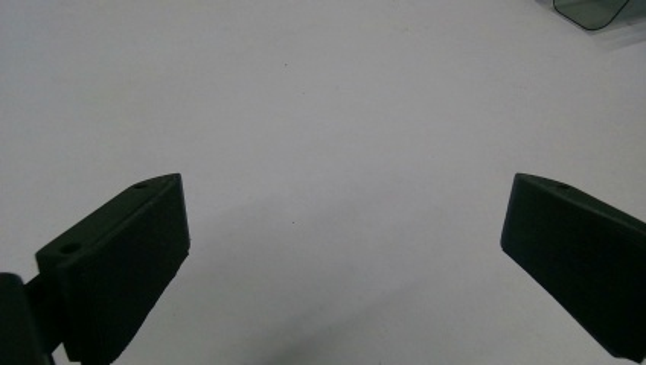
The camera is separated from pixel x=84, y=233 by 6.1 centimeters.
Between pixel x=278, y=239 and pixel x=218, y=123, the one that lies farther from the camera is pixel x=218, y=123.
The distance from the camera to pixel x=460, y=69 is 25.0 centimeters.
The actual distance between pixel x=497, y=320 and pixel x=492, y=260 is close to 2.8 centimeters.
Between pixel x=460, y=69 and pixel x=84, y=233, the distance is 25.9 centimeters.
